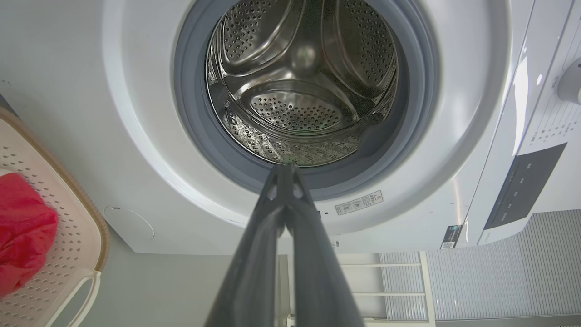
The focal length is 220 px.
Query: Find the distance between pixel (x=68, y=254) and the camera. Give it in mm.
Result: 351 mm
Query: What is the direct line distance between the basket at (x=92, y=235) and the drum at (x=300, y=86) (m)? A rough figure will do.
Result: 0.60 m
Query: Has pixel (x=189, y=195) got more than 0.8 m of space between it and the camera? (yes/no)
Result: no
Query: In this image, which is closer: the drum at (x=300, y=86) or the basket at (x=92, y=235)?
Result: the basket
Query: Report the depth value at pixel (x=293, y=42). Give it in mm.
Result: 616 mm
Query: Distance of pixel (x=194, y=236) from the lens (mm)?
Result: 465 mm
